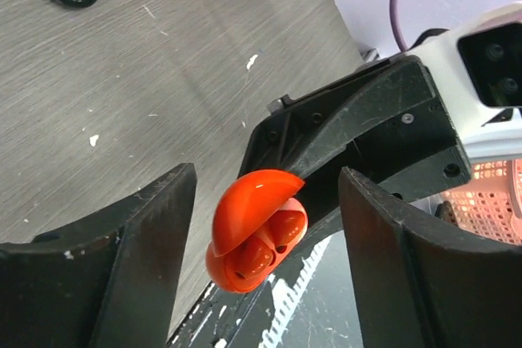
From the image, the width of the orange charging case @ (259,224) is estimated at 2.0in.
